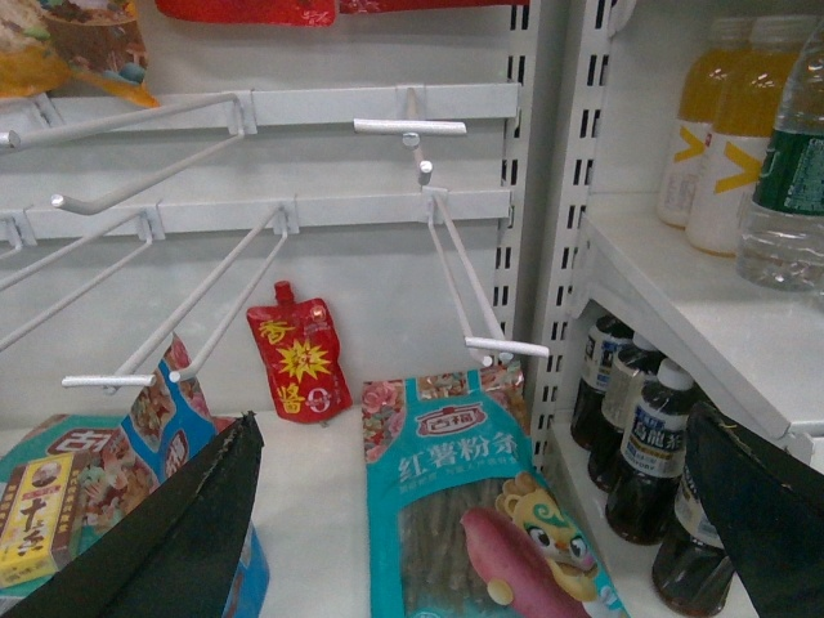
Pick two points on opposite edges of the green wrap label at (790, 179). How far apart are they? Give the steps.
Physical size ~ 5.2 cm
Opposite edges: (787, 211), (796, 135)
Size in the image = sqrt((796 - 787)**2 + (211 - 135)**2) = 77 px
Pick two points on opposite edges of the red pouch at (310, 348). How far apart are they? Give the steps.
Physical size ~ 9.0 cm
Opposite edges: (264, 363), (337, 340)
Size in the image = sqrt((337 - 264)**2 + (363 - 340)**2) = 77 px
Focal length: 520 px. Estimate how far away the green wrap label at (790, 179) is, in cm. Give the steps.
Depth = focal length * physical size / size in the image = 520 * 5.2 / 77 = 35.1 cm
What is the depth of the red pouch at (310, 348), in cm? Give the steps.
Depth = focal length * physical size / size in the image = 520 * 9.0 / 77 = 60.8 cm
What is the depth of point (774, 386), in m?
0.29
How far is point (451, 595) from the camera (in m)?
0.40
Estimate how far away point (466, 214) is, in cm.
52.9
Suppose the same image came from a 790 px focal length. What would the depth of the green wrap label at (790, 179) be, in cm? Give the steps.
Depth = focal length * physical size / size in the image = 790 * 5.2 / 77 = 53.4 cm
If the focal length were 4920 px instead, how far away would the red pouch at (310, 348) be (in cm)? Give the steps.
Depth = focal length * physical size / size in the image = 4920 * 9.0 / 77 = 575.1 cm
